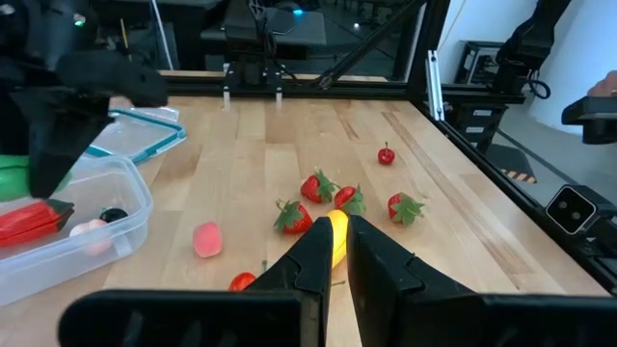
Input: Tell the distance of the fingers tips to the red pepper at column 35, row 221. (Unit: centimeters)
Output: about 32.3 centimetres
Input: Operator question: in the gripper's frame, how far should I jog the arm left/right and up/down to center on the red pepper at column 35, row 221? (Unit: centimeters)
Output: left 26.8 centimetres, down 8.2 centimetres
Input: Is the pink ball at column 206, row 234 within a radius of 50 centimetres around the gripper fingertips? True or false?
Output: true
